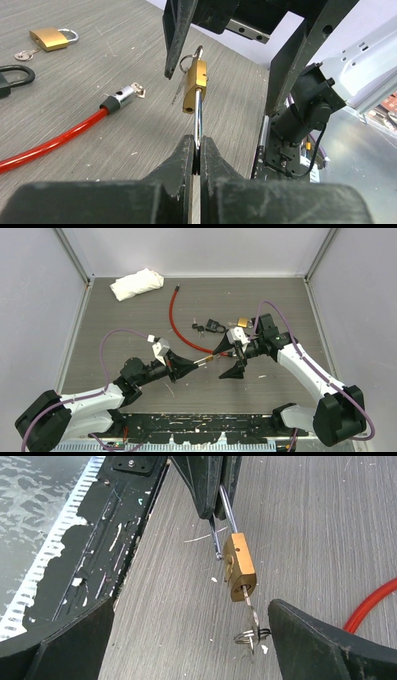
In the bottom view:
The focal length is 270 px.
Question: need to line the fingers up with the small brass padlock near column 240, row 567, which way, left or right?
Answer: right

